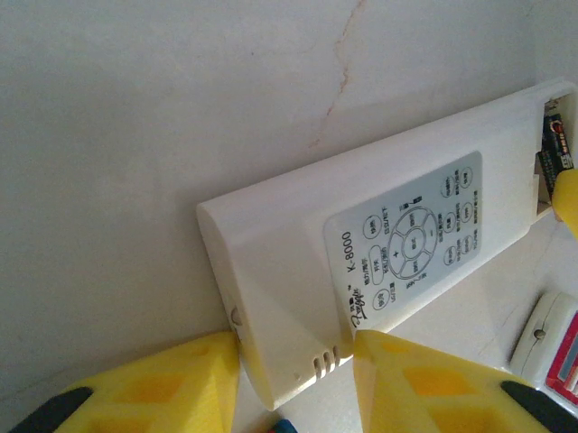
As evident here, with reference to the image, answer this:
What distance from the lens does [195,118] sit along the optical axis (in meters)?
0.076

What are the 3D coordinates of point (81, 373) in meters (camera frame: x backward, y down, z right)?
(-0.074, 0.033, -0.044)

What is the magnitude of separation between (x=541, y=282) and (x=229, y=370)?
7.28 inches

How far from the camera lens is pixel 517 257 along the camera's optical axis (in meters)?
0.169

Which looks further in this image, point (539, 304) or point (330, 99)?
point (539, 304)

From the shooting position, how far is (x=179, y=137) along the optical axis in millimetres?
75

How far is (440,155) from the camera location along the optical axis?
9.7 centimetres

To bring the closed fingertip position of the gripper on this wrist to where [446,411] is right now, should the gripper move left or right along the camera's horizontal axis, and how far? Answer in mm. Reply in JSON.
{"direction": "right", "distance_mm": 24}

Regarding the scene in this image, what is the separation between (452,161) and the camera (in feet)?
0.324

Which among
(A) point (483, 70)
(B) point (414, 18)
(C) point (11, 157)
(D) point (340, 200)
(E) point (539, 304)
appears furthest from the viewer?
(E) point (539, 304)

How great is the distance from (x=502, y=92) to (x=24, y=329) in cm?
16.3

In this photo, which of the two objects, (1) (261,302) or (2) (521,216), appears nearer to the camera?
(1) (261,302)

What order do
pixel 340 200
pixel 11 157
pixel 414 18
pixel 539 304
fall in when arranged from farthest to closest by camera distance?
1. pixel 539 304
2. pixel 414 18
3. pixel 340 200
4. pixel 11 157

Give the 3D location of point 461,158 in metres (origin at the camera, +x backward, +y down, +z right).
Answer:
(-0.101, -0.017, 0.049)

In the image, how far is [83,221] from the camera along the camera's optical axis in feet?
0.224

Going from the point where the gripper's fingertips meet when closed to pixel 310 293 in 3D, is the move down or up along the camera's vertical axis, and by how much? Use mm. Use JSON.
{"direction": "up", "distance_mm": 17}

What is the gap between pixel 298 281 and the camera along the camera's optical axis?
0.079 metres

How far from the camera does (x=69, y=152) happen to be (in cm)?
6.5

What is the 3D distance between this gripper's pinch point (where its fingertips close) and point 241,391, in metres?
0.020

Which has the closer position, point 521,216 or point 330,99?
point 330,99

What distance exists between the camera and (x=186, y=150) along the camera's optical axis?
76 mm

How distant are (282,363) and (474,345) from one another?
0.124 m

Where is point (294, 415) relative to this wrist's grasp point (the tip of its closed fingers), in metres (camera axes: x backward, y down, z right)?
(-0.018, 0.028, 0.000)

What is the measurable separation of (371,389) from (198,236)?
5.0 cm

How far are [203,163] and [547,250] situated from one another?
0.192 meters

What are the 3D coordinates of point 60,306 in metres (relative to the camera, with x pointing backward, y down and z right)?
(-0.069, 0.018, -0.045)
